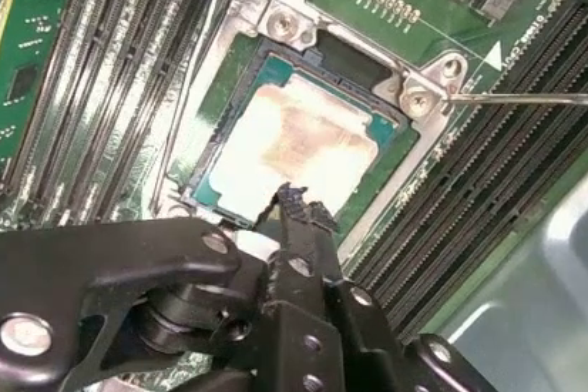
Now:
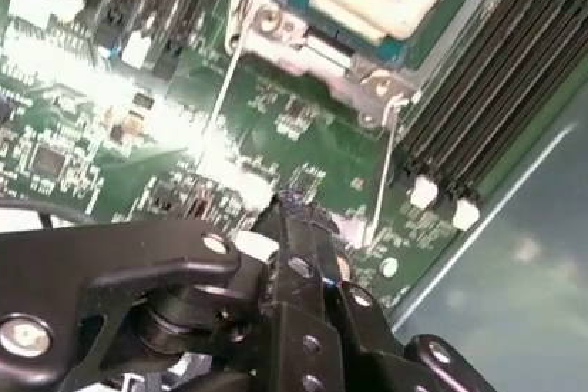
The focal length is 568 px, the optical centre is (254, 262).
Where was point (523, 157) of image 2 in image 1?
[447, 322]
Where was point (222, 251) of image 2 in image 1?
on the gripper
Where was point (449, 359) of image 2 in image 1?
on the gripper
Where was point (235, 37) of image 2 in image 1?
hidden
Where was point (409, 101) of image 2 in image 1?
hidden
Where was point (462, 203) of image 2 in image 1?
hidden
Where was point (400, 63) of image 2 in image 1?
hidden
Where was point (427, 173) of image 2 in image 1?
hidden
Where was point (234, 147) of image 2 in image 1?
hidden
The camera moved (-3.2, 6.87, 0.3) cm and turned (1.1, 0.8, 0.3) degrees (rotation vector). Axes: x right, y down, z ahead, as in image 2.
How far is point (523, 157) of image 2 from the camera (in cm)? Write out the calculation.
Same point in image 1: (447, 322)
Lens distortion: small
Corrected for the turn = (447, 322) rotated by (-1.1, -0.8, -0.3) degrees = (439, 332)
Shift in y = 332 − 157 = 175 px
Pixels from centre = 332 − 262 = 70 px
Depth = (focal length × move down − pixels from centre × move ahead) / shift = (568 × 6.87 − 70 × 0.3) / 175 = (3902.16 − 21) / 175 = 3881.16 / 175 = 22.2 cm
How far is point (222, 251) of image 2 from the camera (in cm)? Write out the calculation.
Same point in image 1: it moves with the camera, so can't triangulate
Depth by eye ≈ 11.8 cm
